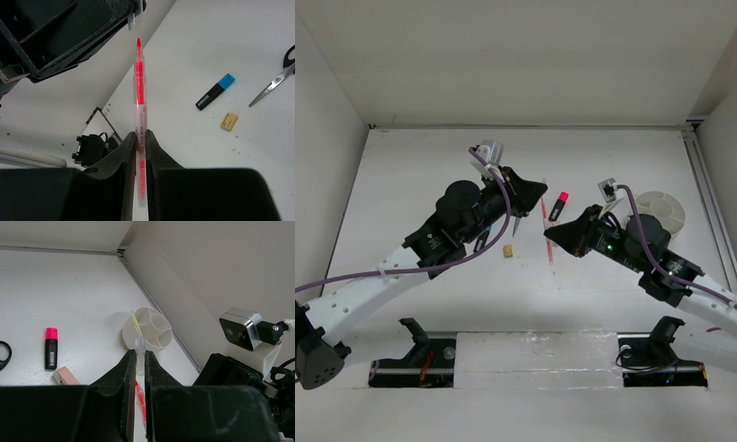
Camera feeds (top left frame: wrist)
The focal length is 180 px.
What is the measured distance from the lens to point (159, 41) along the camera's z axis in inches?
27.40

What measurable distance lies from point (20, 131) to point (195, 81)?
1.501 ft

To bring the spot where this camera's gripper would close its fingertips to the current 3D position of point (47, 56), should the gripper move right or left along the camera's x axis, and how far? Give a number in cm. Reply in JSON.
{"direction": "left", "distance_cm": 6.7}

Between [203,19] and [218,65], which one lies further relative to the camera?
[203,19]

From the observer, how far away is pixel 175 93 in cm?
52.6

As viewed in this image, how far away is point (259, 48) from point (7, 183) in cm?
48.8

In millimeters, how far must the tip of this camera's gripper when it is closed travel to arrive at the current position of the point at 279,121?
298

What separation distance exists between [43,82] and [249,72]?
0.669 m

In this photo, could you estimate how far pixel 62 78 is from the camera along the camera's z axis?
69.5cm

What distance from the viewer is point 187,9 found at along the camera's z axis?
2.160 ft

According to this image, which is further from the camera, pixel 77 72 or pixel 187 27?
pixel 77 72

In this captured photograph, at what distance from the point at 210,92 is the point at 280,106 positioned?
14.3 cm

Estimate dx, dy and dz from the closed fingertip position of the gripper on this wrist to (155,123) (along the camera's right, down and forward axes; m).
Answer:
(0.025, 0.016, 0.385)

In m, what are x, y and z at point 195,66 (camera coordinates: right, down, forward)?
(0.135, -0.130, 0.516)

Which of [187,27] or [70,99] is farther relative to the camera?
[70,99]

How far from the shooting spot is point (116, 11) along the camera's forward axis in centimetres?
10.5

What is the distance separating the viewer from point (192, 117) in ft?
1.490

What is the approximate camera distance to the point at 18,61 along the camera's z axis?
0.129 m

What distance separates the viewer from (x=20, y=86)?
25.20 inches

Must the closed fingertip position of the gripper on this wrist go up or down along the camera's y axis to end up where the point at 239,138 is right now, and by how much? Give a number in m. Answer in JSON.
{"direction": "down", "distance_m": 0.034}

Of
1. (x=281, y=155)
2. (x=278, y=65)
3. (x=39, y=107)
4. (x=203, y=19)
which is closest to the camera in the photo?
(x=281, y=155)

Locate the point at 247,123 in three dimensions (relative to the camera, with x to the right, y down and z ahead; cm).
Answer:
(19.7, 2.3, 36.0)

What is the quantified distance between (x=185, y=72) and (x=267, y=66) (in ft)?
0.692

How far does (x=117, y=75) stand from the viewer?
0.794m

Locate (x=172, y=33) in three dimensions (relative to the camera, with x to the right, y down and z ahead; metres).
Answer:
(0.087, -0.288, 0.662)

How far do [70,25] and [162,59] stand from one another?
541 millimetres

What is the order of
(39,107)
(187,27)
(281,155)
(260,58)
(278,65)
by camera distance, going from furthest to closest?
(39,107) → (187,27) → (260,58) → (278,65) → (281,155)
